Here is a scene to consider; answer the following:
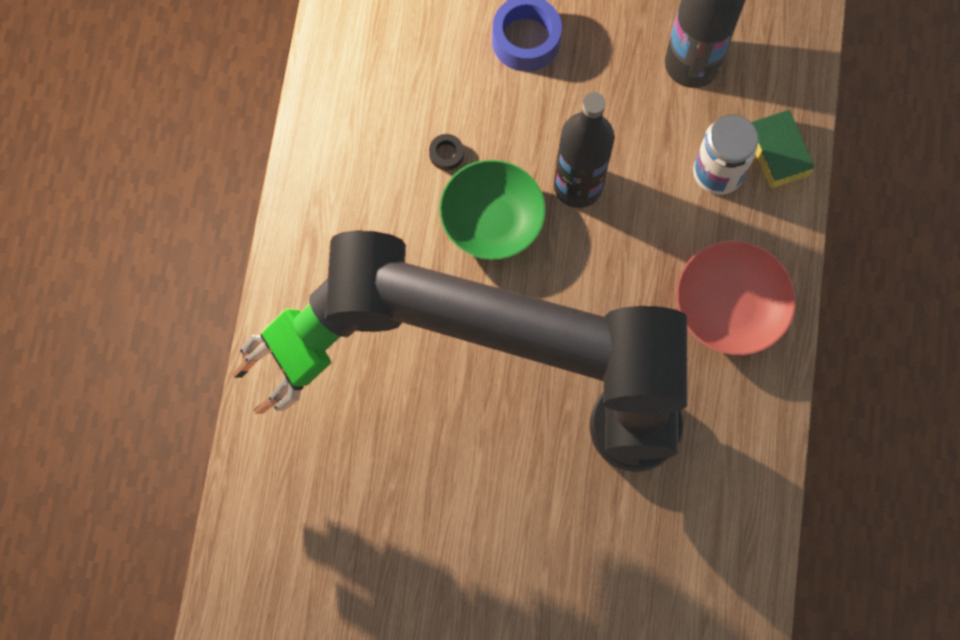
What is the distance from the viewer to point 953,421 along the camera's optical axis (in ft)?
10.193

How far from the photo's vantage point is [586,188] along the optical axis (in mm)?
2193

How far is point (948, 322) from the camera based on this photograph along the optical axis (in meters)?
3.166

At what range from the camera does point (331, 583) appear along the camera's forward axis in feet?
6.934

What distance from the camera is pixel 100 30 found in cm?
333.7

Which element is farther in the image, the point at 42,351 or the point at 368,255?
the point at 42,351

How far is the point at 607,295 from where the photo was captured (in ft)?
7.329

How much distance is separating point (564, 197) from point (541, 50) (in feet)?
0.766

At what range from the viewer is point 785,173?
2250 millimetres

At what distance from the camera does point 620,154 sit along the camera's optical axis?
2.296 metres

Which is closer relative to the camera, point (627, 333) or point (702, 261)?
point (627, 333)

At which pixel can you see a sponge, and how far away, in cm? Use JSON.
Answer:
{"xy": [782, 149], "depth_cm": 226.1}

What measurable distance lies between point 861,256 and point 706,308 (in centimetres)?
109.7

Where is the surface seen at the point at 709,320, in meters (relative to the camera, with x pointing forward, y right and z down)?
(2.220, 0.339, 0.001)

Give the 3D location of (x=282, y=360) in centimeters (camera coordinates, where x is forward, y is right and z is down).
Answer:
(201.8, -26.6, 5.4)

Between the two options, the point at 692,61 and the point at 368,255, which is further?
the point at 692,61

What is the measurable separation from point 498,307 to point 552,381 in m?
0.366

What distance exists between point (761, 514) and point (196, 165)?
1621mm
